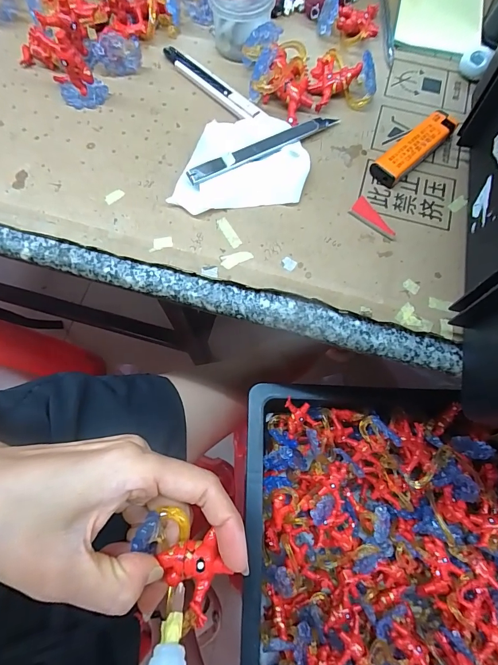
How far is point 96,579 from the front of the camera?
0.502 ft

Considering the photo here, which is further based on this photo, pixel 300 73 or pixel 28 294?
pixel 28 294

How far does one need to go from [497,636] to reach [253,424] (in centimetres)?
30.0

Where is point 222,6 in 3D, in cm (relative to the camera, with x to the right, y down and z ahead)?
(-2.1, -26.6, 29.4)

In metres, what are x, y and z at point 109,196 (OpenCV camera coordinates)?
(-0.106, -0.104, 0.276)

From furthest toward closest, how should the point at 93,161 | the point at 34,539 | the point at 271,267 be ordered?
the point at 93,161
the point at 271,267
the point at 34,539

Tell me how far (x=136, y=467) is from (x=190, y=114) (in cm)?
28.5

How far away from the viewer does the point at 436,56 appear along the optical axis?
332 millimetres

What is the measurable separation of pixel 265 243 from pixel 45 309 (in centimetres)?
84.9

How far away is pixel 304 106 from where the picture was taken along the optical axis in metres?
0.300

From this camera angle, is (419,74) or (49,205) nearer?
(49,205)

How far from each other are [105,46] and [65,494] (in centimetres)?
33.8

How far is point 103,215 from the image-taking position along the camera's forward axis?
0.272m

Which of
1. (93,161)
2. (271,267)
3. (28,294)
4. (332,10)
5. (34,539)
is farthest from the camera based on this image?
(28,294)

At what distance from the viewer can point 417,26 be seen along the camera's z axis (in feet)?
1.219

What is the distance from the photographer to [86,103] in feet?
1.011

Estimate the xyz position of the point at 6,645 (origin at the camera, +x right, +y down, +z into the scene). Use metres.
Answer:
(-0.174, 0.224, 0.258)

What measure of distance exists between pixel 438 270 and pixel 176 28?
12.83 inches

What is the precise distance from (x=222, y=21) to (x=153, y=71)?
0.072m

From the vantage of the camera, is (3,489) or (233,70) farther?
(233,70)

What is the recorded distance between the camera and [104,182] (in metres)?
0.280

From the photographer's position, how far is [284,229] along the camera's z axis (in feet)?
0.874

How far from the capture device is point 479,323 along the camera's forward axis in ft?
0.726
